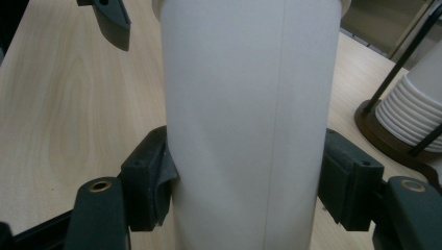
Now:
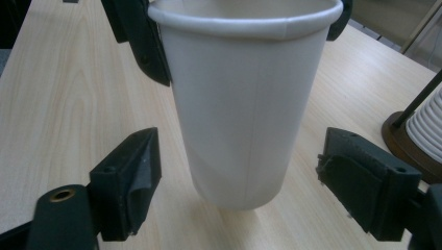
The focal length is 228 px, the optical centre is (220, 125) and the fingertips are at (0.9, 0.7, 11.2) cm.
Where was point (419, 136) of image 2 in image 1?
[385, 119]
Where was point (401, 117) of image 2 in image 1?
[371, 102]
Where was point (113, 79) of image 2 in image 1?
[109, 65]
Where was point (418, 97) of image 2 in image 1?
[383, 84]
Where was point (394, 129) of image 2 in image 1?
[365, 114]
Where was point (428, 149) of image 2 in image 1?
[392, 129]
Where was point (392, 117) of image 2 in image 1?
[364, 103]
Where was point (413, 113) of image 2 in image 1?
[380, 98]
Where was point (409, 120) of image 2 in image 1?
[377, 105]
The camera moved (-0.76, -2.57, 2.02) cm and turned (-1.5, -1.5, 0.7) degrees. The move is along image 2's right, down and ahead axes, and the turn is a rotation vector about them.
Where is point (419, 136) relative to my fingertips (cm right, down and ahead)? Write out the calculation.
Same point in image 1: (385, 119)
Lens distortion: small
With the camera's turn undone = (385, 119) rotated by (1.5, 1.5, -0.7) degrees = (394, 111)
Shift in x = 394 − 419 = -25 px
Pixels from centre = 394 − 220 = 174 px
Depth = (focal length × move right − pixels from centre × move ahead) ÷ shift = (228 × (-0.76) − 174 × 2.02) ÷ (-25) = (-173.28 − 351.48) ÷ (-25) = -524.76 ÷ (-25) = 21.0 cm
Right of the camera ≈ 18.6 cm
Down from the camera ≈ 1.1 cm
From the fingertips = (right, down, depth) − fingertips = (18.6, 1.1, 21.0) − (0.9, 0.7, 11.2) = (17.7, 0.4, 9.8) cm
Between the fingers? no
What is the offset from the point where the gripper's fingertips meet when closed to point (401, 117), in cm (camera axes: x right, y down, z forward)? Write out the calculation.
Same point in image 1: (371, 102)
Lens distortion: small
With the camera's turn undone = (371, 102) rotated by (1.5, 1.5, -0.7) degrees = (380, 94)
Shift in y = 94 − 117 = -23 px
Pixels from centre = 94 − 125 = -31 px
Depth = (focal length × move down − pixels from centre × move ahead) ÷ shift = (228 × (-2.57) − (-31) × 2.02) ÷ (-23) = (-585.96 − (-62.62)) ÷ (-23) = -523.34 ÷ (-23) = 22.8 cm
Right of the camera ≈ 18.4 cm
Down from the camera ≈ -0.8 cm
From the fingertips = (right, down, depth) − fingertips = (18.4, -0.8, 22.8) − (0.9, 0.7, 11.2) = (17.5, -1.5, 11.6) cm
Between the fingers? no
